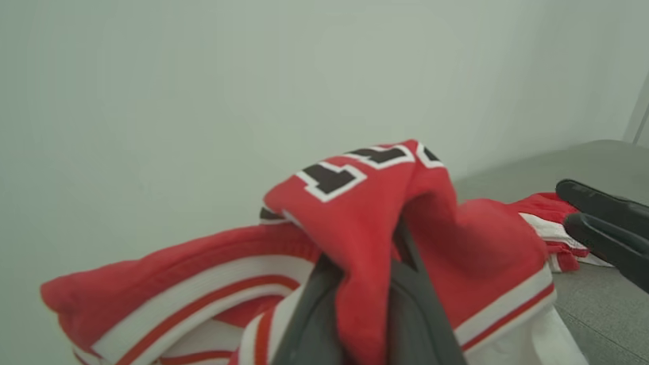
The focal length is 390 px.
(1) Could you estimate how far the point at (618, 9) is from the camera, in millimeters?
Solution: 1041 millimeters.
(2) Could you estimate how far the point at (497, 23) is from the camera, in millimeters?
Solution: 750 millimeters.
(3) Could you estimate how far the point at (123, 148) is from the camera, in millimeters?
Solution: 456 millimeters.
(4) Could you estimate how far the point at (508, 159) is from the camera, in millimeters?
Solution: 1029 millimeters.
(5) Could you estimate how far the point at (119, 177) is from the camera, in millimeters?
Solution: 465 millimeters.
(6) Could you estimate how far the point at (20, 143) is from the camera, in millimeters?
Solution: 397 millimeters.
